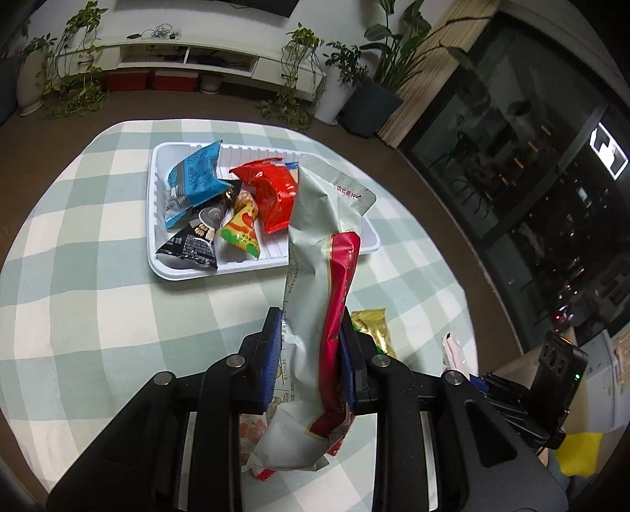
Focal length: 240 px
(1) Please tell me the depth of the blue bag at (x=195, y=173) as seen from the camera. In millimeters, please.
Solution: 229 mm.
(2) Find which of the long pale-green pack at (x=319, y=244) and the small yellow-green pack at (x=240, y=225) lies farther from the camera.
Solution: Farther: the small yellow-green pack
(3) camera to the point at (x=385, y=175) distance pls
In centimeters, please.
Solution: The depth is 187.3 cm.
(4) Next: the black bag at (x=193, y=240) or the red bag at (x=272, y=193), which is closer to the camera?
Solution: The black bag is closest.
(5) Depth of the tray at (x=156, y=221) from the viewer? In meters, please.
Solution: About 0.201 m from the camera.
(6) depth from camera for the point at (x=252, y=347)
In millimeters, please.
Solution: Around 92 mm.
